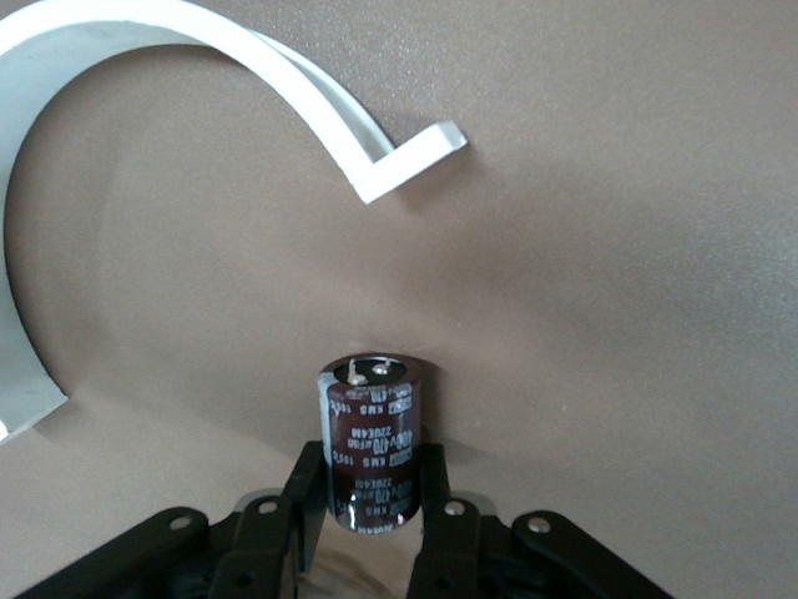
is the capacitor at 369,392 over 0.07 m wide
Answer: no
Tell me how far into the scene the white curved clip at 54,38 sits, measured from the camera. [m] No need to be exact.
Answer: 0.13 m
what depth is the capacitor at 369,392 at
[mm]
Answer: 130 mm
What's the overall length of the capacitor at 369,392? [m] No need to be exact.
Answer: 0.05 m
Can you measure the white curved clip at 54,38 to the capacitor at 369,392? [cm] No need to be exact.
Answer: 13 cm
